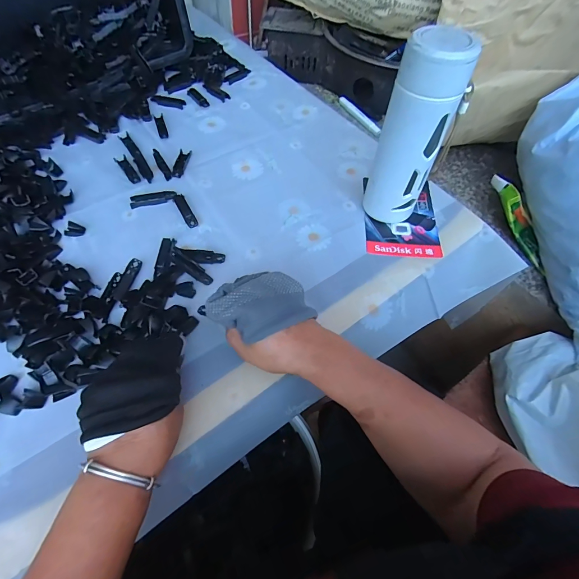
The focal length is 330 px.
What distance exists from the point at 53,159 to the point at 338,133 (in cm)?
46.3

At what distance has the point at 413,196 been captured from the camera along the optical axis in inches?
16.76

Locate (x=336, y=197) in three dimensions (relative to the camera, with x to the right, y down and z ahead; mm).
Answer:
(71, -138, 492)

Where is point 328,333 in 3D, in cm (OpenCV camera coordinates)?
(3.9, 4.4, 32.9)

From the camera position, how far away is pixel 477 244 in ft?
1.49

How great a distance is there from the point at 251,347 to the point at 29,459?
0.23 meters

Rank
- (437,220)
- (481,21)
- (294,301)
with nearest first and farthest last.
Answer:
(294,301) → (437,220) → (481,21)

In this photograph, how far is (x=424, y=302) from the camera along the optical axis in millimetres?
427

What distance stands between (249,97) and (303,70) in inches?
10.63

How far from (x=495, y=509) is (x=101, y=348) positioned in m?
0.40

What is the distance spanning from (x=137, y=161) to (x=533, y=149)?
2.041 ft

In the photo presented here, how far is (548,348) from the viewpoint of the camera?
18.22 inches

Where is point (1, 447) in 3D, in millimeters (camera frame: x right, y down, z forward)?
(-277, 152, 314)

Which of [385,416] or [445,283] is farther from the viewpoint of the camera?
[445,283]

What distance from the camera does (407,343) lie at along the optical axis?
84.9cm

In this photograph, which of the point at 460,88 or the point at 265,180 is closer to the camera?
the point at 460,88

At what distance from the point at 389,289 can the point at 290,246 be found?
141 mm

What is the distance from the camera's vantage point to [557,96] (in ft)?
1.68

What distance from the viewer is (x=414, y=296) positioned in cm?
42.0

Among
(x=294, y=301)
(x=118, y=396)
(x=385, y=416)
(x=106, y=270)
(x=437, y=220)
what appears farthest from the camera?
(x=437, y=220)

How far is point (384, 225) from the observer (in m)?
0.47

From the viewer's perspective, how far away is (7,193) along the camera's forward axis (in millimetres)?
456

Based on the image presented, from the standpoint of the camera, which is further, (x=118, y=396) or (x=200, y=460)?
(x=200, y=460)
